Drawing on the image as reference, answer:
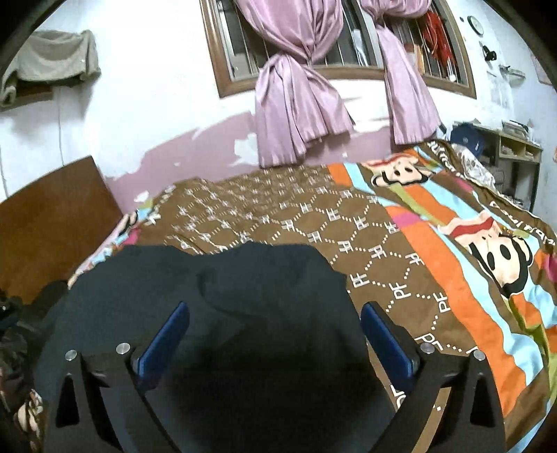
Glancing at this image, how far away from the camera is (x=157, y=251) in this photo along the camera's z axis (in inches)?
10.55

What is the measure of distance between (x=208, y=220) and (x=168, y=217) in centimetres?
26.4

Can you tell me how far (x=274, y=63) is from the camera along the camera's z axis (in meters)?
0.774

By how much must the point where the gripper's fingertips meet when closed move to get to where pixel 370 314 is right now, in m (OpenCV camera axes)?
(0.048, 0.000, -0.032)

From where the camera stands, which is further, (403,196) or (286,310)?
(403,196)

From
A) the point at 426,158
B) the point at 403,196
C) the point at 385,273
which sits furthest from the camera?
the point at 426,158

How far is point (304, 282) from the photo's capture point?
0.790 ft

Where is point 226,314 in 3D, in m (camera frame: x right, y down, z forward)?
(-0.046, 0.068, 0.194)

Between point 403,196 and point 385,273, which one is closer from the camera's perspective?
point 385,273

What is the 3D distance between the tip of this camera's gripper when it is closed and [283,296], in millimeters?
99

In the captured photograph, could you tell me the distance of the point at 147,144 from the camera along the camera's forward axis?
969 mm

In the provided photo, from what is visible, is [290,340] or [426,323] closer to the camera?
[290,340]

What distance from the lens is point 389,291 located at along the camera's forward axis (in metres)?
0.275

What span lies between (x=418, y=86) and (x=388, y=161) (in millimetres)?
548

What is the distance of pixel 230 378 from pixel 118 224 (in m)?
1.358

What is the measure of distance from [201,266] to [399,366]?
238 millimetres

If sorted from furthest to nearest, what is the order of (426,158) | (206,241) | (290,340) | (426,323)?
(426,158) > (206,241) > (426,323) > (290,340)

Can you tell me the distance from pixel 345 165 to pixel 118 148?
1282 mm

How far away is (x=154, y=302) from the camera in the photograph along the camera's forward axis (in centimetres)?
19.1

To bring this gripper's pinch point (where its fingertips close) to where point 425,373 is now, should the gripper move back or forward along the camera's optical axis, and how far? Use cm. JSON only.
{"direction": "back", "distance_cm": 7.9}

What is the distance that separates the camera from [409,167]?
79.1 cm

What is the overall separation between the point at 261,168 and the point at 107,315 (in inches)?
40.86

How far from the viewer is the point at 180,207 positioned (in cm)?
75.1

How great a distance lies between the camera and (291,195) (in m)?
0.598

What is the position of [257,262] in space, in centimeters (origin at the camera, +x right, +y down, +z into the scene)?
(-2.2, 2.4, 26.5)

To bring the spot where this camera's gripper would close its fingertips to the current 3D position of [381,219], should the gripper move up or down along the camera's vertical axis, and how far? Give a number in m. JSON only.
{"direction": "up", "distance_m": 0.086}

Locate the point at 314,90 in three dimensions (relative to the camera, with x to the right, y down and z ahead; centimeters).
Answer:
(19.5, -74.3, 83.7)
